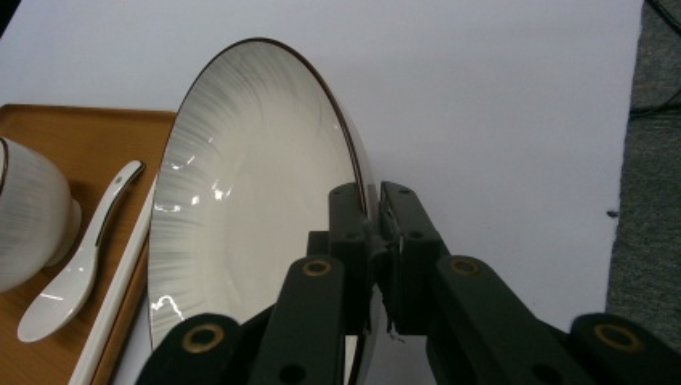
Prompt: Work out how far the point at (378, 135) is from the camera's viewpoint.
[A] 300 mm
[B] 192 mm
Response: B

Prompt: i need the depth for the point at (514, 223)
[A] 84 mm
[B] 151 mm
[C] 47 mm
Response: B

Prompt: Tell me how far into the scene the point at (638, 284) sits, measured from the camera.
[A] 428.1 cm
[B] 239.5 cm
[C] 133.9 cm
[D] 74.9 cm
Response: D

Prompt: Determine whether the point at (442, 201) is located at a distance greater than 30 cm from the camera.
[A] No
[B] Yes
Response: A

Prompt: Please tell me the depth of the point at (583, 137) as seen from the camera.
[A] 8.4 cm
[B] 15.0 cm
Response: B

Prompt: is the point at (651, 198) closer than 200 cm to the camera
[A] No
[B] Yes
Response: B

